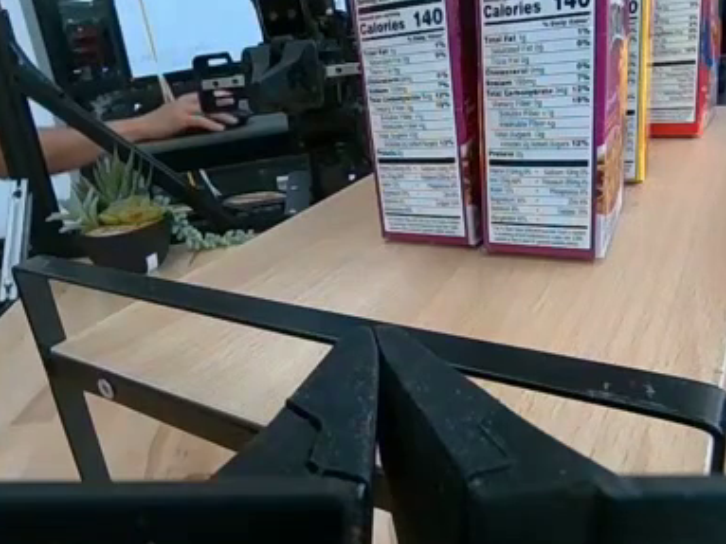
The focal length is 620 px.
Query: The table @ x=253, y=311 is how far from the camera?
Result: 5.9 inches.
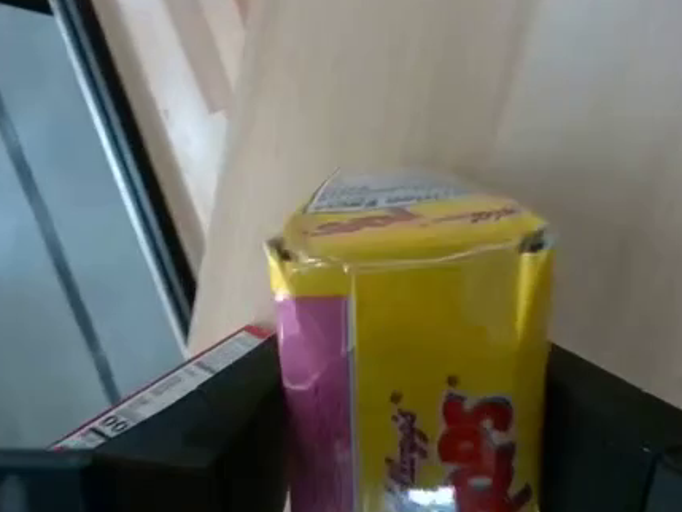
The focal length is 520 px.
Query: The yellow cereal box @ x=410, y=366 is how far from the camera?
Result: 2.8 inches.
